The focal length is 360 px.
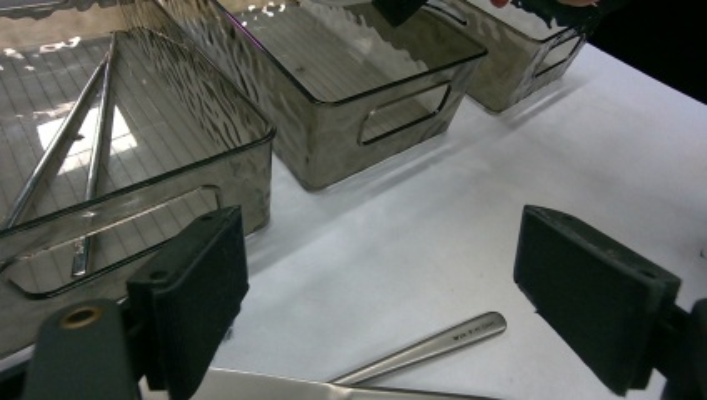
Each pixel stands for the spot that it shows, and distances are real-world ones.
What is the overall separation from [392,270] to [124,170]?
0.185m

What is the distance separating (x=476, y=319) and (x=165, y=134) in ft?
0.801

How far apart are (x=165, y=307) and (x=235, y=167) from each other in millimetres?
116

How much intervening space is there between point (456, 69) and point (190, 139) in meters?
0.195

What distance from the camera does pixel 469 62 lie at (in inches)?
9.93

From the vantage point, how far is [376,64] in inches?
14.22

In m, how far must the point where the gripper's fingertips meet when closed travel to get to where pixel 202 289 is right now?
0.059

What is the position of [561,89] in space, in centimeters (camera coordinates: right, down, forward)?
(23.4, -12.5, 40.4)

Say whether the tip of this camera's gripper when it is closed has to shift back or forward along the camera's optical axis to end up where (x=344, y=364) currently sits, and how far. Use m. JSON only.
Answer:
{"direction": "forward", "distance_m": 0.072}

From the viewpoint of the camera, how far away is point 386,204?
0.845 ft

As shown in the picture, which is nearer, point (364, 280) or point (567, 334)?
point (567, 334)

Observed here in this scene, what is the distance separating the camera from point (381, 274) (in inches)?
8.75

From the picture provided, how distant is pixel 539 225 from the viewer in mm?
86

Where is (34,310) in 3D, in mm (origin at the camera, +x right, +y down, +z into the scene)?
(-133, 46, 150)

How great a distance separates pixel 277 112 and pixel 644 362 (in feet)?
0.712

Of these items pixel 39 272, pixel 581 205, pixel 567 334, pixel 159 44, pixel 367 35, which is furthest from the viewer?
pixel 367 35

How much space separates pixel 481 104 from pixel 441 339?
24.5 centimetres

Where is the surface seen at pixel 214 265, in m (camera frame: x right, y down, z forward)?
(-0.029, 0.014, 0.076)

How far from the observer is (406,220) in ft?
0.825

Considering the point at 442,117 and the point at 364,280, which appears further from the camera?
the point at 442,117

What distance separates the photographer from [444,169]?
29.0cm

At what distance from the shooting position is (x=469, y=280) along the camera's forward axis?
0.229m

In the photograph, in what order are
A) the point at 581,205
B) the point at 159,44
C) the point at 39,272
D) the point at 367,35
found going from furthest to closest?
the point at 367,35 → the point at 581,205 → the point at 159,44 → the point at 39,272

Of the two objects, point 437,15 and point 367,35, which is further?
point 367,35

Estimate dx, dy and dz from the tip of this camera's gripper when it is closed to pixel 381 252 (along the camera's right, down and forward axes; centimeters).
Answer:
(0.8, 2.6, 11.8)

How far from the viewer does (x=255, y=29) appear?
14.59 inches

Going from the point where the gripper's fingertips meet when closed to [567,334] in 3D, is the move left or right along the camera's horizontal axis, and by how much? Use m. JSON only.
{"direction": "right", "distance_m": 0.038}
